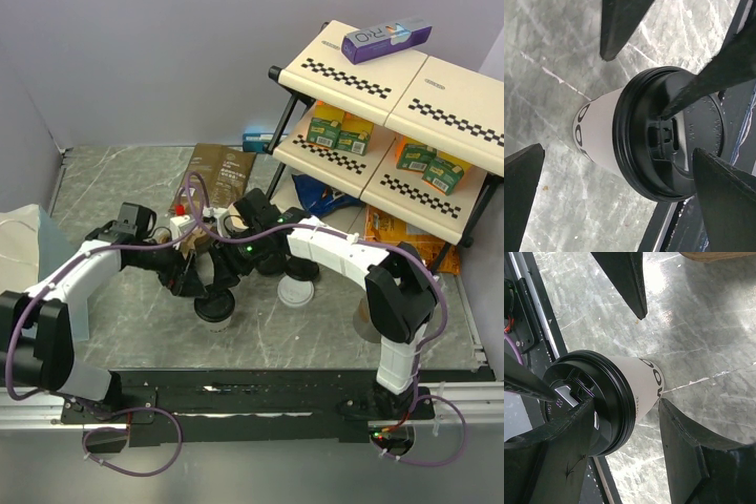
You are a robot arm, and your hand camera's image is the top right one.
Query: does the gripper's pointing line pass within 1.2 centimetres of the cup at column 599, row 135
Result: No.
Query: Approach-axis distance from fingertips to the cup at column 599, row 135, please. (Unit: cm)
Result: About 2.7 centimetres.
